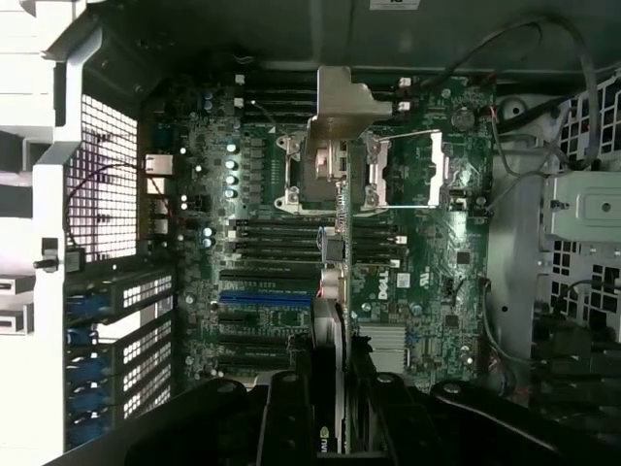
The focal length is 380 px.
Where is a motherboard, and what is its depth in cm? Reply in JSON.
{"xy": [257, 214], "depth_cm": 35.2}
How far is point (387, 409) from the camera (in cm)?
9.1
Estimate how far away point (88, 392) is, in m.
0.24
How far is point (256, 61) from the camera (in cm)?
33.4
